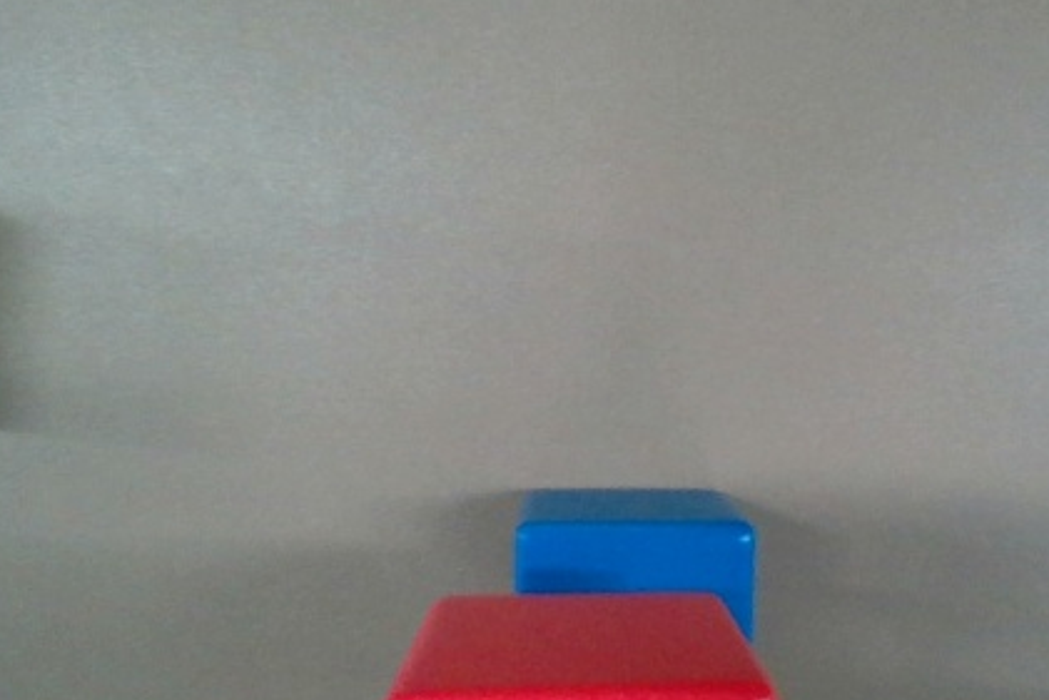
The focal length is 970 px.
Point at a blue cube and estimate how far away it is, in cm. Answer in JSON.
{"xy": [586, 539], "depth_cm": 19.6}
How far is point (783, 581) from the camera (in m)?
0.249
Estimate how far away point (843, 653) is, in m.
0.252
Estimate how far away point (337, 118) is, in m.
0.232
